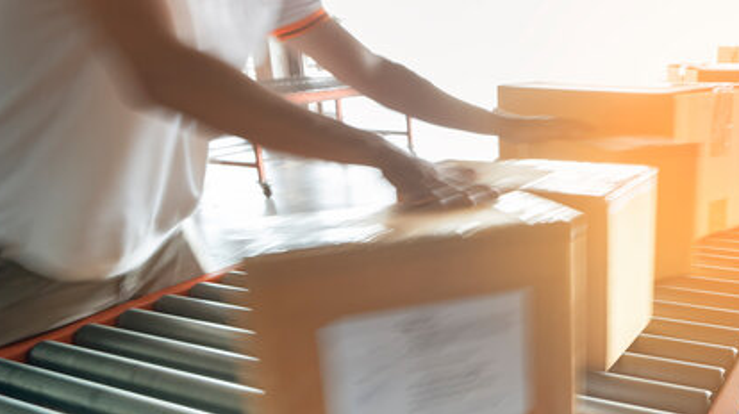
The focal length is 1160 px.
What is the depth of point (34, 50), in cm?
161.2
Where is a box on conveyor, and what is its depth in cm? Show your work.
Location: (416, 336)
Edge pixels: (256, 411), (581, 272)
Span in pixels = √((581 - 256)² + (411 - 272)²) = 353 px
Actual span ≈ 38.6 cm
Distance from the camera = focal length × actual span / span in pixels = 1160 × 38.6 / 353 = 126.8 cm
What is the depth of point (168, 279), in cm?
191.2
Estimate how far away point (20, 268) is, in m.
1.734
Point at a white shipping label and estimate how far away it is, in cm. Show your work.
Location: (425, 372)
Edge pixels: (325, 404), (529, 339)
Span in pixels = √((529 - 325)² + (404 - 339)²) = 214 px
Actual span ≈ 23.4 cm
Distance from the camera = focal length × actual span / span in pixels = 1160 × 23.4 / 214 = 126.8 cm
